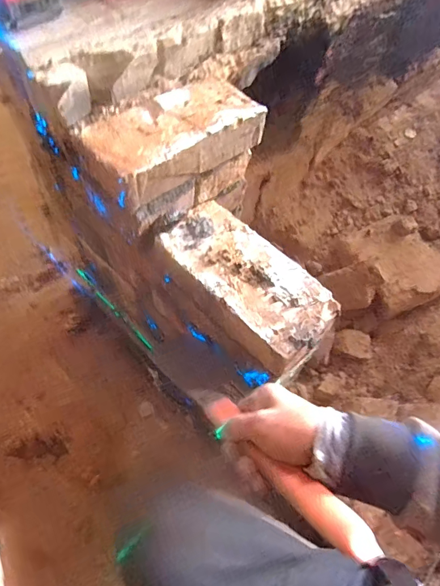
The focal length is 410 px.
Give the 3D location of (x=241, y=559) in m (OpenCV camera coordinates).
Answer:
(0.026, 0.328, 0.501)

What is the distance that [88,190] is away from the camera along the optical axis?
1.844ft

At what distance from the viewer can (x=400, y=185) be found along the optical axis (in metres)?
1.135

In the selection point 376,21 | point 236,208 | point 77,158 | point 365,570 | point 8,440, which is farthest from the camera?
point 376,21

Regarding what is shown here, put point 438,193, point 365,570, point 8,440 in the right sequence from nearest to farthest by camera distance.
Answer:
point 365,570 → point 8,440 → point 438,193

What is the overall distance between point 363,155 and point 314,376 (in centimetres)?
65.9

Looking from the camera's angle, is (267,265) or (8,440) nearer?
(267,265)

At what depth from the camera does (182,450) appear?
2.675 ft

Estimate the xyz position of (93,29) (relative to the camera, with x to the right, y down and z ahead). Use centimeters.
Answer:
(-16.1, -33.6, 51.7)

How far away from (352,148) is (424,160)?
0.728 ft

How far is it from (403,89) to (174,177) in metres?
1.151

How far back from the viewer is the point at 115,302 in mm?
827

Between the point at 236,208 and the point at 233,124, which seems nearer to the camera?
the point at 233,124

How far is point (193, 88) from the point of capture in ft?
1.861

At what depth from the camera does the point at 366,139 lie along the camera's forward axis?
1188mm

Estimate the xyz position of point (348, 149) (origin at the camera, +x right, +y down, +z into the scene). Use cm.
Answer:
(37.3, -41.4, 117.4)

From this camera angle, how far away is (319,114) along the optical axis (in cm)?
98.2

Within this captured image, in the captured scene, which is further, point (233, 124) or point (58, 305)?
point (58, 305)

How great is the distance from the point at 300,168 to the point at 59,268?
0.691m

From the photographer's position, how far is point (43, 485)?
30.35 inches

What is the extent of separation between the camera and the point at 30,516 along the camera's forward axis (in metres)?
0.741

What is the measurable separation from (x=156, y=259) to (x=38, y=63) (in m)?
0.264

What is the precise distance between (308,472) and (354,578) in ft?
0.737
